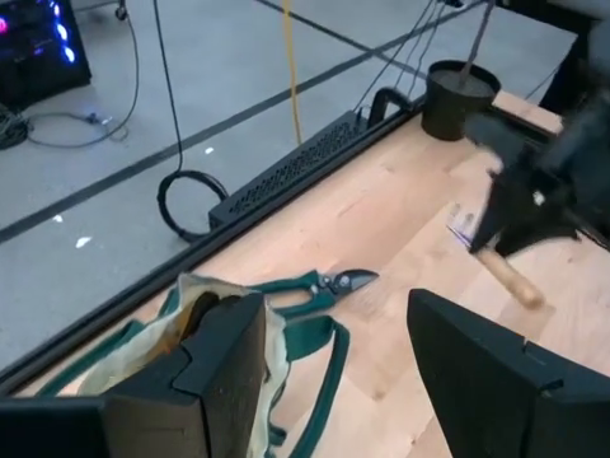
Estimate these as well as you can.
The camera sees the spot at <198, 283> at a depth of 0.31 m.
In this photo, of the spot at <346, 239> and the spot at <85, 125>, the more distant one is the spot at <85, 125>.
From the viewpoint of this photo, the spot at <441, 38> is 3.22 m away.
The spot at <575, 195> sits 0.33 m from the camera.
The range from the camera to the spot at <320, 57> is 2.84 m.
